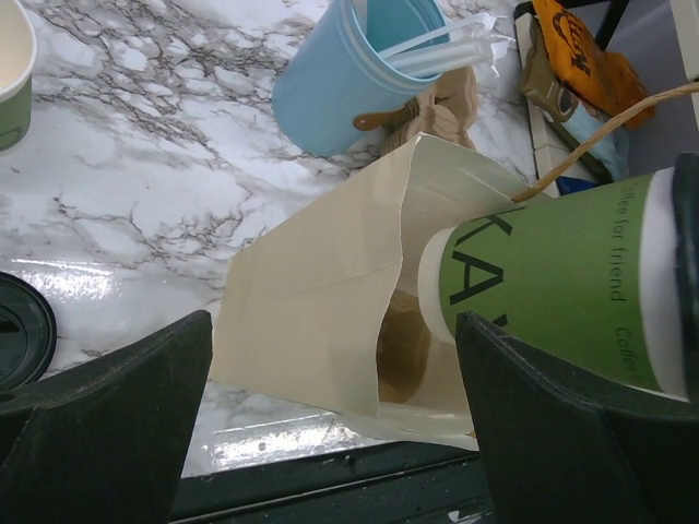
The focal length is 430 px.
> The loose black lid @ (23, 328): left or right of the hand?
Left
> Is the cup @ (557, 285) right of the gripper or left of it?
Right
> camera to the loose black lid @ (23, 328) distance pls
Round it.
30 centimetres
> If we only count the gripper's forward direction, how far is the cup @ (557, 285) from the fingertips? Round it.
1 centimetre
